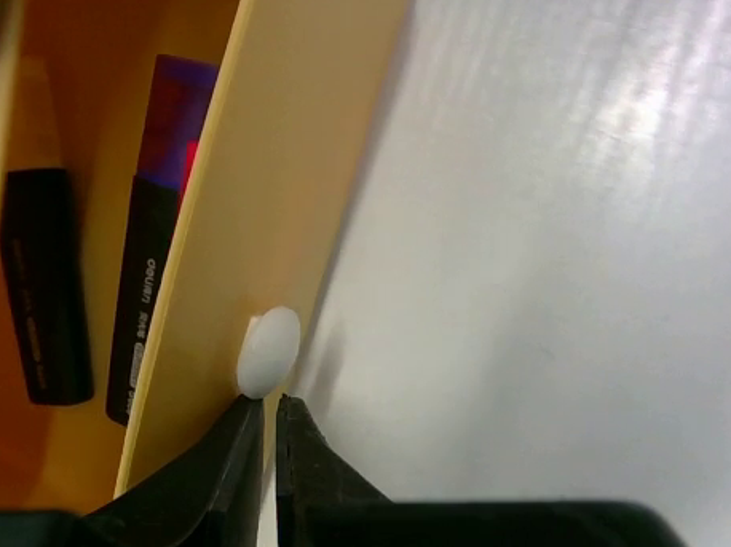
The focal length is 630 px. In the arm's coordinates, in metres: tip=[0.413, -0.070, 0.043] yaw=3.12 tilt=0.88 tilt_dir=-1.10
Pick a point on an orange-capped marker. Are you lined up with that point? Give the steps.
Orange-capped marker: at (42, 287)
Going straight down, the gripper lands at: (328, 388)
Offset right in the image ≈ -0.082 m
Offset up in the image ≈ 0.028 m
Image right, in the arm's axes = (cos(yaw), sin(yaw)) = (cos(3.12), sin(3.12)) = (-1.000, 0.022)
Image up, in the arm's axes = (-sin(yaw), cos(yaw)) = (-0.022, -1.000)
Move = offset right · image right + offset up · image up = -0.082 · (-1.000, 0.022) + 0.028 · (-0.022, -1.000) = (0.081, -0.030) m
New position = tip + move = (0.413, -0.070) + (0.081, -0.030) = (0.494, -0.100) m
Length of the move = √(0.081² + (-0.030)²) = 0.086 m
Lined up (within 0.02 m)? 0.086 ≥ 0.02, so no
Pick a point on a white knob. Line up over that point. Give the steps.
White knob: at (268, 351)
Going straight down, the gripper lands at: (328, 388)
Offset right in the image ≈ 0.002 m
Offset up in the image ≈ 0.016 m
Image right, in the arm's axes = (cos(yaw), sin(yaw)) = (cos(3.12), sin(3.12)) = (-1.000, 0.022)
Image up, in the arm's axes = (-sin(yaw), cos(yaw)) = (-0.022, -1.000)
Move = offset right · image right + offset up · image up = 0.002 · (-1.000, 0.022) + 0.016 · (-0.022, -1.000) = (-0.002, -0.016) m
New position = tip + move = (0.413, -0.070) + (-0.002, -0.016) = (0.411, -0.086) m
Length of the move = √((-0.002)² + (-0.016)²) = 0.016 m
Lined up before moving (within 0.02 m)? 0.016 < 0.02, so yes
